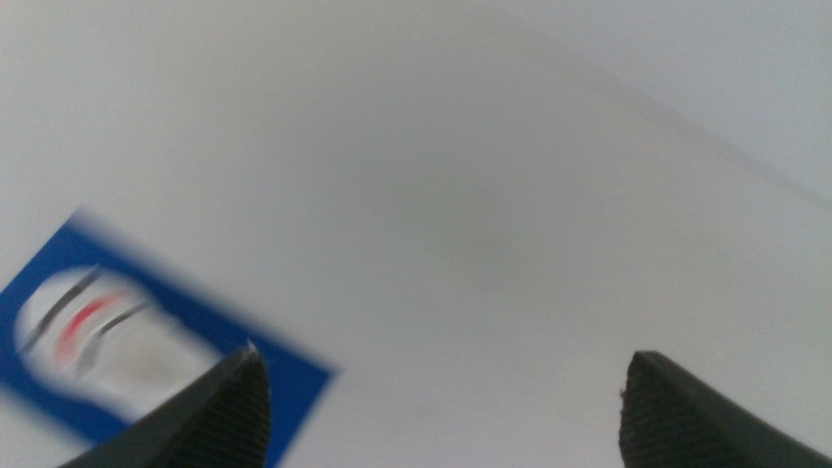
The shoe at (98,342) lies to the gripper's left.
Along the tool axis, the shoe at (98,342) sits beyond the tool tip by 182 mm.
